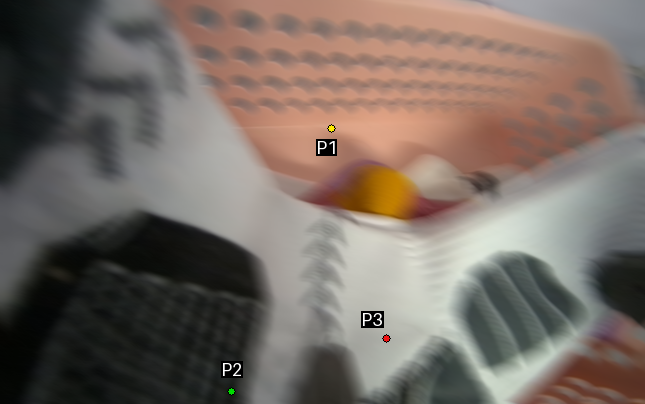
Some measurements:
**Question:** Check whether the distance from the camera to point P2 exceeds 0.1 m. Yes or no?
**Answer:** No.

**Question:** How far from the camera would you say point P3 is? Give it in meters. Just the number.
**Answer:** 0.103

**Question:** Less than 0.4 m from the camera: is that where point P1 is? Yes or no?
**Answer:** Yes.

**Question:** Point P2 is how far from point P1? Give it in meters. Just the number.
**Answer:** 0.148

